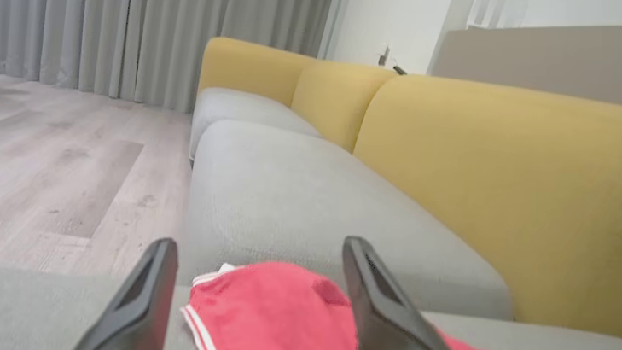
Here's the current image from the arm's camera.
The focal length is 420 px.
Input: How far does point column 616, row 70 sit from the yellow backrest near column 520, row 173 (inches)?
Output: about 18.4 in
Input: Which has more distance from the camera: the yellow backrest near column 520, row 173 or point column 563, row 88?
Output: point column 563, row 88
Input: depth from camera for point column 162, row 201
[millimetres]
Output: about 1506 mm
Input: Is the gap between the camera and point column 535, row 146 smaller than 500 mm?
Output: nope
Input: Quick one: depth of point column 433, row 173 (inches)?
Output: about 45.5 in
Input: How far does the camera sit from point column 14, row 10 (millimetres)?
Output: about 2913 mm
